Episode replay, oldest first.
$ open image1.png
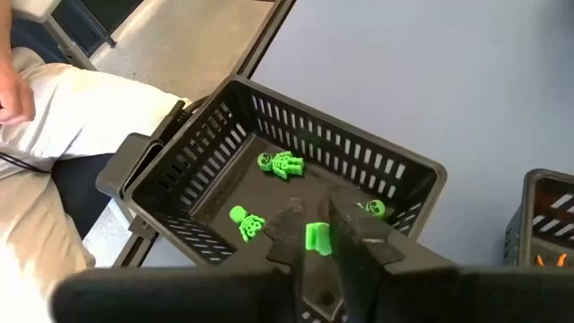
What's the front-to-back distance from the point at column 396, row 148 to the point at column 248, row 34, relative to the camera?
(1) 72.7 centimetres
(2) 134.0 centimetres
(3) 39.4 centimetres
(2)
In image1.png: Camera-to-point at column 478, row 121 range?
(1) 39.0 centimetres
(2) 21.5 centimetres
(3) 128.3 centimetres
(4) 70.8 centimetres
(2)
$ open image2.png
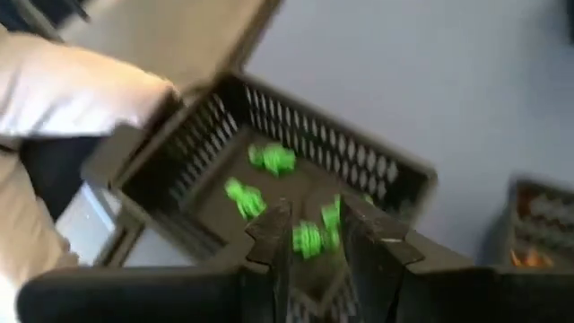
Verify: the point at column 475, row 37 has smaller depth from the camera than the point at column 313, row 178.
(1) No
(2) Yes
(1)
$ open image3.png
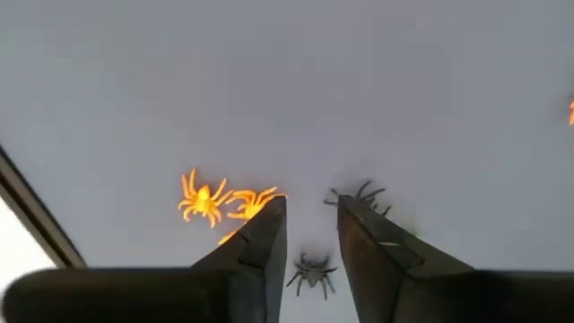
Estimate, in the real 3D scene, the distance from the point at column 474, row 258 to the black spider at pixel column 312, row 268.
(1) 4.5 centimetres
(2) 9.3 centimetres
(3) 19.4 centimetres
(2)
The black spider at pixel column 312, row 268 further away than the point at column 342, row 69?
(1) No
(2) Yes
(2)
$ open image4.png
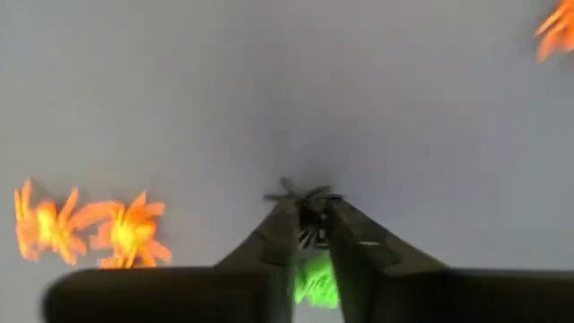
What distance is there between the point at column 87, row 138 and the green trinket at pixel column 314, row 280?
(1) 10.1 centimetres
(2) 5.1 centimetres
(1)
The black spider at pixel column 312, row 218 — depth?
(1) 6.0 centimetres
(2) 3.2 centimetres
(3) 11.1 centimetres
(3)
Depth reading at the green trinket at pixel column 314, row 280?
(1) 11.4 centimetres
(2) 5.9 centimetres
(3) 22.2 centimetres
(1)
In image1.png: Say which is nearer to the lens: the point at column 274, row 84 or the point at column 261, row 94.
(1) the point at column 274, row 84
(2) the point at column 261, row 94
(2)
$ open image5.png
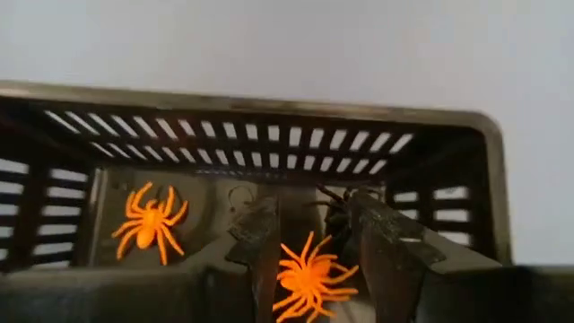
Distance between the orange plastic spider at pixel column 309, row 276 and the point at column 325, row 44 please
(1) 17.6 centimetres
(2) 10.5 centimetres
(2)
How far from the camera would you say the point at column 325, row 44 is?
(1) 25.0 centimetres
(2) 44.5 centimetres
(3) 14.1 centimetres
(3)
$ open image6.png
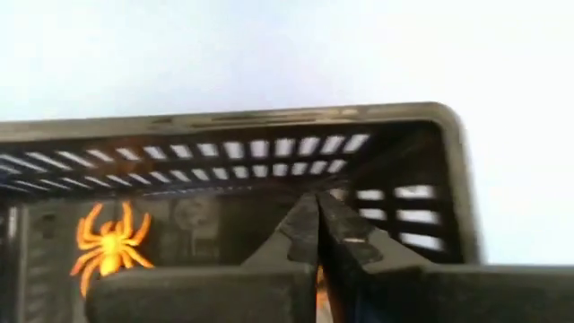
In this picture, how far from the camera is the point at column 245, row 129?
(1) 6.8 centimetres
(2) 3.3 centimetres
(1)
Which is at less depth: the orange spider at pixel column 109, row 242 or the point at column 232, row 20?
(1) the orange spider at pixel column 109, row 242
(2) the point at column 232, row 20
(1)
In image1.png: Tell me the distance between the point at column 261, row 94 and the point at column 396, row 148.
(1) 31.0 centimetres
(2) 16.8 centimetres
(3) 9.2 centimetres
(3)
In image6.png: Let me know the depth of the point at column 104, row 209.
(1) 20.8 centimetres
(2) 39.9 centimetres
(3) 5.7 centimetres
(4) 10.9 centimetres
(4)
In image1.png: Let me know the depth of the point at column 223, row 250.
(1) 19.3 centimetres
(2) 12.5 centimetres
(1)
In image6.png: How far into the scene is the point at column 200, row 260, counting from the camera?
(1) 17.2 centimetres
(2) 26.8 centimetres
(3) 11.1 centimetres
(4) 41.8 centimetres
(3)
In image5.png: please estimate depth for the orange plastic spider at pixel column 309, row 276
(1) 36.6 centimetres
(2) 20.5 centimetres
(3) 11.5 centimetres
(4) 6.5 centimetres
(3)
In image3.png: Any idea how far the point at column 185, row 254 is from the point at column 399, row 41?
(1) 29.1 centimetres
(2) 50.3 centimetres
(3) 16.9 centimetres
(3)
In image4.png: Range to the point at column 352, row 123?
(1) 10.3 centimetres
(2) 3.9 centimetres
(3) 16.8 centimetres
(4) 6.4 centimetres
(1)
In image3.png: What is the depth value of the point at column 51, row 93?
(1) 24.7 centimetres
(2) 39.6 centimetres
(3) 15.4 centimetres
(3)
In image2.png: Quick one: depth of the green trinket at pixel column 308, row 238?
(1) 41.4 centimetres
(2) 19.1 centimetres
(2)
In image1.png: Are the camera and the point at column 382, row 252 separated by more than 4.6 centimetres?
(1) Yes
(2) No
(1)
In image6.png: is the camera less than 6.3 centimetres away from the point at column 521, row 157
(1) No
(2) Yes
(1)
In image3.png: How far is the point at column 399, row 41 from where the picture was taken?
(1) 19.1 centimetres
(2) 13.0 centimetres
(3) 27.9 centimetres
(2)
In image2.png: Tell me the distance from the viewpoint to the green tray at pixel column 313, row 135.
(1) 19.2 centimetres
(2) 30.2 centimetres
(1)
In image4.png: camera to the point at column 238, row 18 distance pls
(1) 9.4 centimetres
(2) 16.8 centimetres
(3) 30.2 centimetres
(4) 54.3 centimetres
(1)
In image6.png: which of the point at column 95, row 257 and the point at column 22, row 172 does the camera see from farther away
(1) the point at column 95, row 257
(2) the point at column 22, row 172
(1)
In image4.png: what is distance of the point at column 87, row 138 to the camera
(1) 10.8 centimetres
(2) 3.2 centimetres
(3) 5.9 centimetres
(1)
